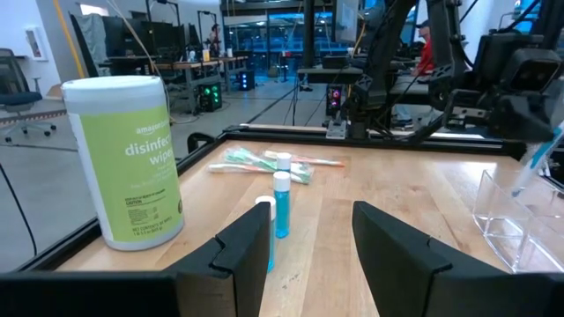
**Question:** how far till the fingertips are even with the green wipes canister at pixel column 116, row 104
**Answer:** Roughly 21.6 centimeters

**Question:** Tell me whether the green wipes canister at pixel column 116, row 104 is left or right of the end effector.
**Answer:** Left

